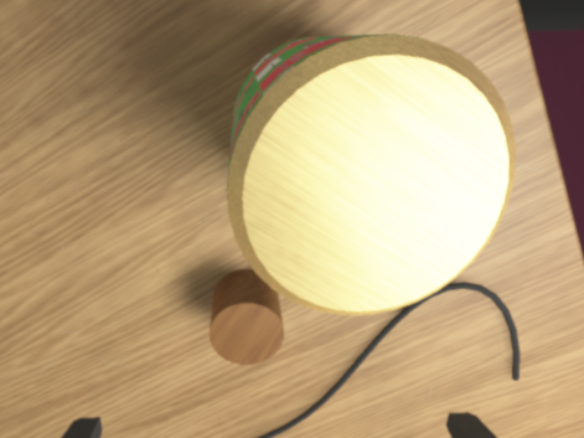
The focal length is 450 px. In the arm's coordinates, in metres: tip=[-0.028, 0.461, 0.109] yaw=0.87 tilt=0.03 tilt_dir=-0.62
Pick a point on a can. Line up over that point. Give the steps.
Can: at (366, 170)
Spot straight below the gripper: (254, 199)
Gap right in the image ≈ 0.023 m
Gap up in the image ≈ 0.044 m
Image right, in the arm's axes = (cos(yaw), sin(yaw)) = (cos(0.87), sin(0.87)) = (0.645, 0.764)
Image up, in the arm's axes = (-sin(yaw), cos(yaw)) = (-0.764, 0.645)
Move = gap right × image right + gap up × image up = 0.023 × (0.645, 0.764) + 0.044 × (-0.764, 0.645) = (-0.019, 0.046) m
Target = tip + move = (-0.028, 0.461) + (-0.019, 0.046) = (-0.047, 0.507) m
Distance to move = √((-0.019)² + 0.046²) = 0.050 m
Lined up already (within 0.02 m)? 0.050 ≥ 0.02, so no
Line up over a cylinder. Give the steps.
Cylinder: at (246, 319)
Spot straight below the gripper: (254, 199)
Gap right in the image ≈ -0.005 m
Gap up in the image ≈ -0.048 m
Image right, in the arm's axes = (cos(yaw), sin(yaw)) = (cos(0.87), sin(0.87)) = (0.645, 0.764)
Image up, in the arm's axes = (-sin(yaw), cos(yaw)) = (-0.764, 0.645)
Move = gap right × image right + gap up × image up = -0.005 × (0.645, 0.764) + (-0.048) × (-0.764, 0.645) = (0.033, -0.035) m
Target = tip + move = (-0.028, 0.461) + (0.033, -0.035) = (0.005, 0.426) m
Distance to move = √(0.033² + (-0.035)²) = 0.048 m
Lined up already (within 0.02 m)? 0.048 ≥ 0.02, so no
